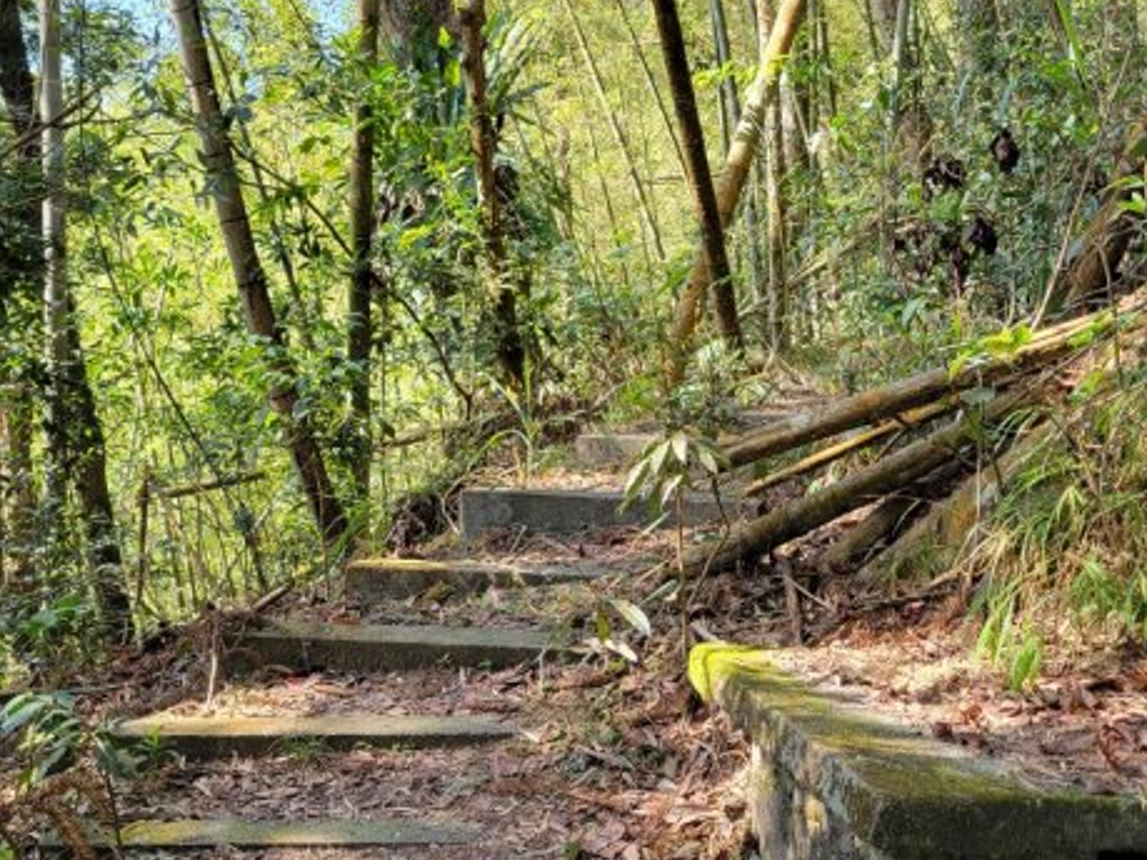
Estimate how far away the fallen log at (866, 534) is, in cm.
312.7
